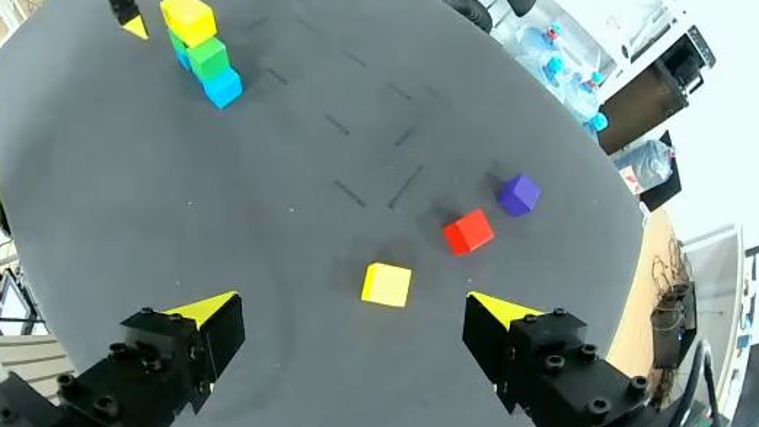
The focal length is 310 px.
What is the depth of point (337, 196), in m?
0.278
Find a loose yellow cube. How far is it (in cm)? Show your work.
Pixel: (386, 283)
Edges: (382, 305), (390, 265)
Size in the image = sqrt((390 - 382)^2 + (305 - 265)^2) = 41 px
Real size ≈ 3.2 cm
Distance from the camera = focal length * real size / size in the image = 310 * 3.2 / 41 = 24.2 cm
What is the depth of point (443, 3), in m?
0.410
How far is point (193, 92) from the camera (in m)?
0.284
